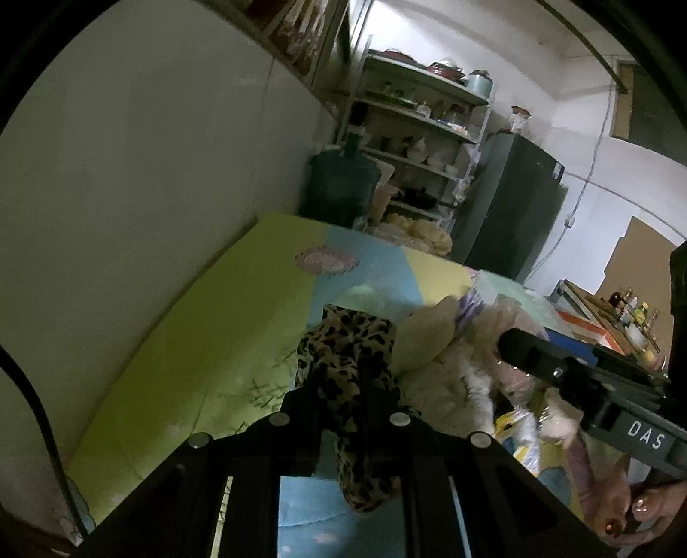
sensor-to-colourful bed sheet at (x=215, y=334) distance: 18.4 centimetres
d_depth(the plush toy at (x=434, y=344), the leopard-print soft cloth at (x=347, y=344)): 4.9 centimetres
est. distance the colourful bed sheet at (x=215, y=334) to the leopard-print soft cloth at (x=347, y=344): 11.7 centimetres
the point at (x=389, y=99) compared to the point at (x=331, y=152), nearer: The point at (x=331, y=152)
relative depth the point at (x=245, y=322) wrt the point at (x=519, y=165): -118.9 centimetres
